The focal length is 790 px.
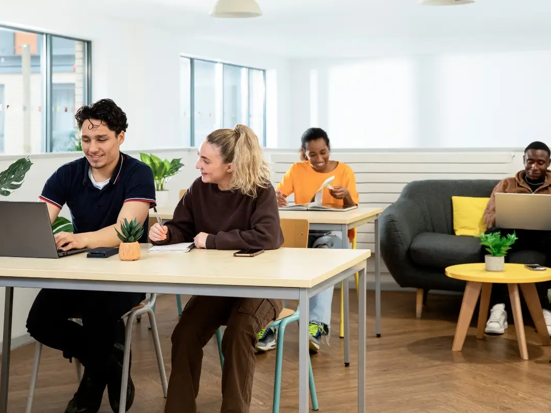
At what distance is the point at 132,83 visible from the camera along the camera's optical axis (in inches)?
370

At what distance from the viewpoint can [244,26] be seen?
10.9 meters

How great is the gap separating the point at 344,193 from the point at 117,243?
194 centimetres

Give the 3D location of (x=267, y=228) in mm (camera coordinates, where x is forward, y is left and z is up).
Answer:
(3037, 32, -84)

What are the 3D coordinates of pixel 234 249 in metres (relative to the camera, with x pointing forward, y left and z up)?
(3.05, 0.16, -0.17)

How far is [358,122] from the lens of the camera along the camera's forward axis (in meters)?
16.5

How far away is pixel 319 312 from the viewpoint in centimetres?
430

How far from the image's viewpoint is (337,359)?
4.33 meters

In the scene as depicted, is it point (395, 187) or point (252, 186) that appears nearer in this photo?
point (252, 186)

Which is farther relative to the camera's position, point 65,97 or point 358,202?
point 65,97

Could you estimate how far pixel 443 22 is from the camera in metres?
10.8

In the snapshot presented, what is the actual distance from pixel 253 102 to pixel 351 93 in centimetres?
244

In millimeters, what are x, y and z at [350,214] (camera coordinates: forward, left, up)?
(4403, -420, -45)

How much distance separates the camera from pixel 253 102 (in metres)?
15.1

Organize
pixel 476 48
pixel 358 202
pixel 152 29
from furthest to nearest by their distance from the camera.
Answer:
pixel 476 48 > pixel 152 29 > pixel 358 202

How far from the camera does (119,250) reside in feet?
9.51

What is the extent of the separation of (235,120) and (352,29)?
396cm

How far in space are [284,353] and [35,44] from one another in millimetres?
6572

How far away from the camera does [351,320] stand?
17.2 ft

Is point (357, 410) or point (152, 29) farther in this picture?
point (152, 29)

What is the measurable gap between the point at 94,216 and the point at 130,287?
83 centimetres

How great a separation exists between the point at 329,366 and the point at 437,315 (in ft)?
5.06

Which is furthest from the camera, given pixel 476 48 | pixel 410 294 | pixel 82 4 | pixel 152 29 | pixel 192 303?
pixel 476 48
